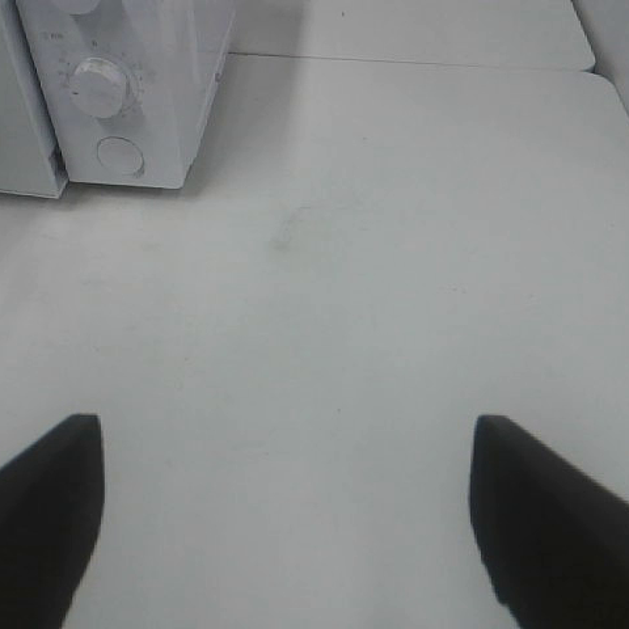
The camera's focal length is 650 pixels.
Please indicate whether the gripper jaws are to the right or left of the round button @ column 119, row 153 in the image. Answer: right
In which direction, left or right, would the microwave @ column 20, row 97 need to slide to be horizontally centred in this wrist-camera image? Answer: right
